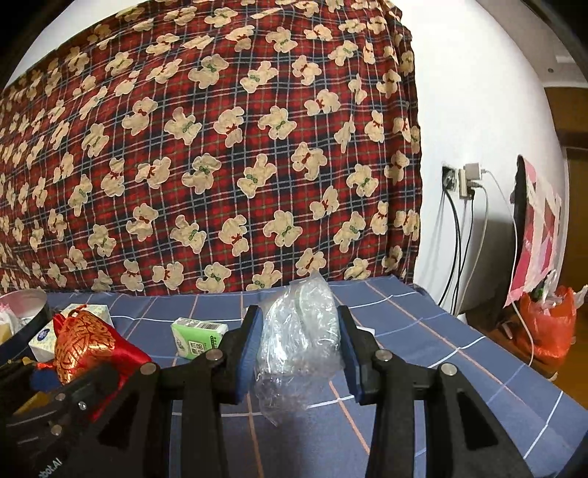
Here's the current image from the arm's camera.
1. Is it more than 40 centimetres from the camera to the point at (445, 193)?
Yes.
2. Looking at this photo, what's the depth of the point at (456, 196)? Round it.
54 centimetres.
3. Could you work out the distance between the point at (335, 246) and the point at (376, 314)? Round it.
18 centimetres.
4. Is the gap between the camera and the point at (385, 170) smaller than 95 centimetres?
Yes.
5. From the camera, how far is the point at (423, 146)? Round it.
49 centimetres.
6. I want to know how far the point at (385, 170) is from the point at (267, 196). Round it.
28 centimetres.
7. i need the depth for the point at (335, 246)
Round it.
48 centimetres.
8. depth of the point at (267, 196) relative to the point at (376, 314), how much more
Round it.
6 centimetres.
